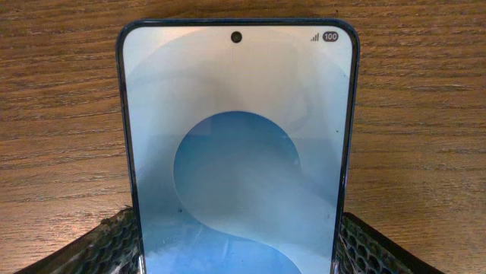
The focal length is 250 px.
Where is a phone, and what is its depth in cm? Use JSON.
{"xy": [238, 86], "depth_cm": 7.5}
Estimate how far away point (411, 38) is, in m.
0.086
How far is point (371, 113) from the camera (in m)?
0.092
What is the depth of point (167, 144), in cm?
7.9
